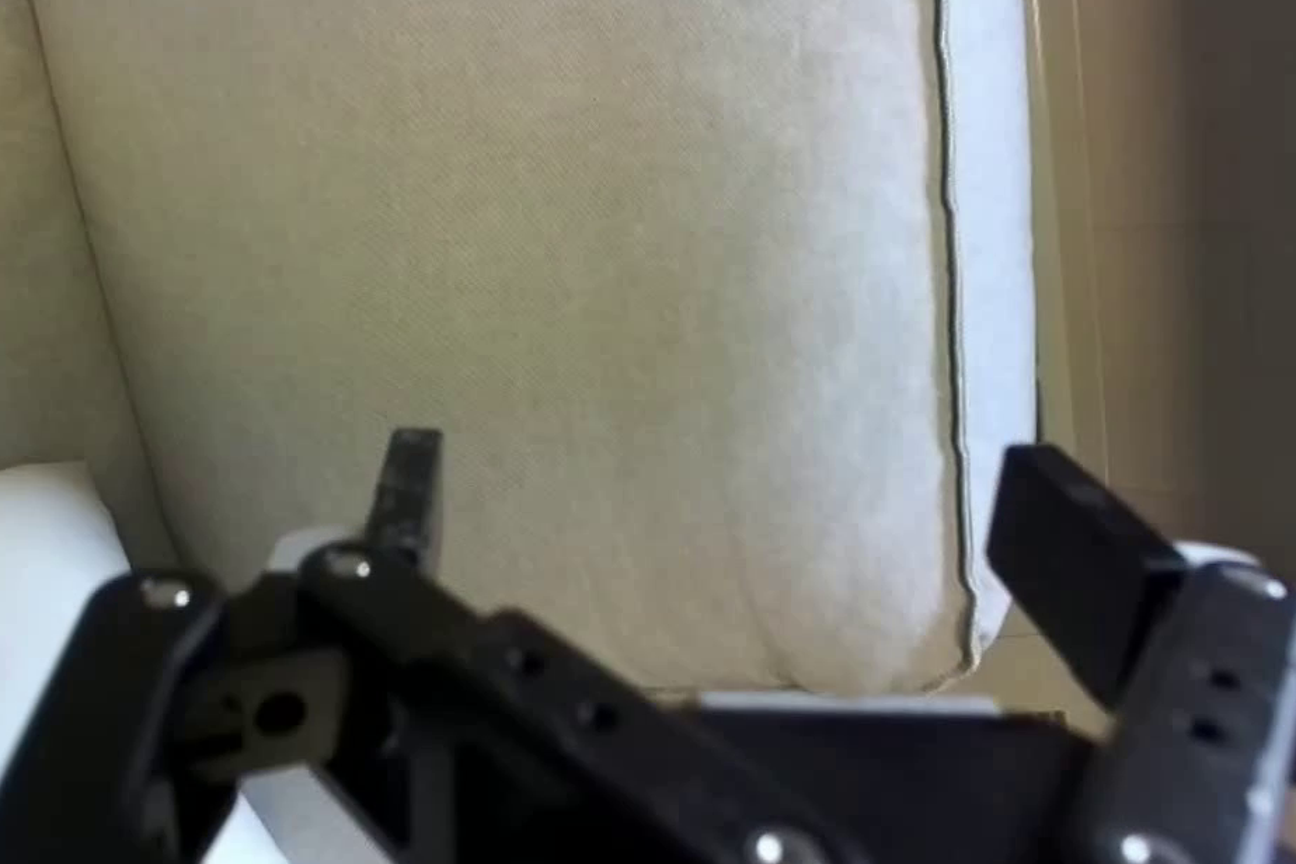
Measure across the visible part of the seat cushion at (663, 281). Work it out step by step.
Real span ≈ 44.4 cm
Edges: (105, 281), (1030, 281)
Span in pixels = 1030 − 105 = 925 px
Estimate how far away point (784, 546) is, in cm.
44.1
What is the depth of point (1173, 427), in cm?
76.1
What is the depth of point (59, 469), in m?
0.521
